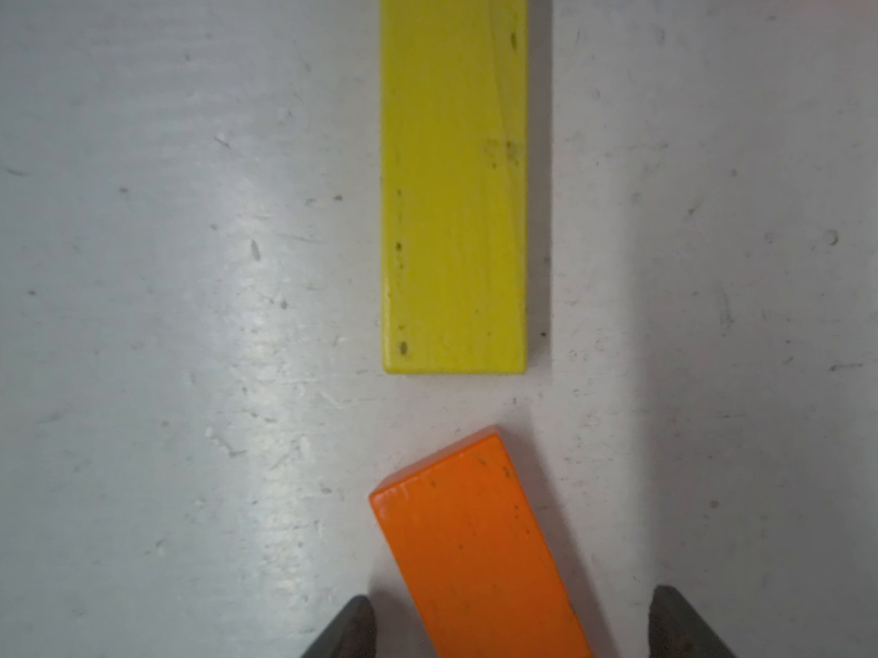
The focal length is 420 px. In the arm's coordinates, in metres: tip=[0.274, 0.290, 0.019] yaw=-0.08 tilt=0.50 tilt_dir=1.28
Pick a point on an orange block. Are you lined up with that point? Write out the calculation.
Orange block: pixel (480, 573)
Spot straight below the gripper: (501, 620)
Error right in the picture ≈ -0.006 m
Error up in the picture ≈ 0.014 m
Picture right, in the arm's axes = (cos(yaw), sin(yaw)) = (cos(-0.08), sin(-0.08)) = (0.997, -0.080)
Picture up, in the arm's axes = (-sin(yaw), cos(yaw)) = (0.080, 0.997)
Move = error right × picture right + error up × picture up = -0.006 × (0.997, -0.080) + 0.014 × (0.080, 0.997) = (-0.005, 0.014) m
Target = tip + move = (0.274, 0.290) + (-0.005, 0.014) = (0.269, 0.304) m
Distance to move = √((-0.005)² + 0.014²) = 0.015 m
Lined up (within 0.02 m)? 0.015 < 0.02, so yes
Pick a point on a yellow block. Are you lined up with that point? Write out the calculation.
Yellow block: pixel (453, 182)
Spot straight below the gripper: (501, 620)
Error right in the picture ≈ -0.012 m
Error up in the picture ≈ 0.086 m
Picture right, in the arm's axes = (cos(yaw), sin(yaw)) = (cos(-0.08), sin(-0.08)) = (0.997, -0.080)
Picture up, in the arm's axes = (-sin(yaw), cos(yaw)) = (0.080, 0.997)
Move = error right × picture right + error up × picture up = -0.012 × (0.997, -0.080) + 0.086 × (0.080, 0.997) = (-0.005, 0.087) m
Target = tip + move = (0.274, 0.290) + (-0.005, 0.087) = (0.269, 0.377) m
Distance to move = √((-0.005)² + 0.087²) = 0.087 m
Lined up (within 0.02 m)? 0.087 ≥ 0.02, so no
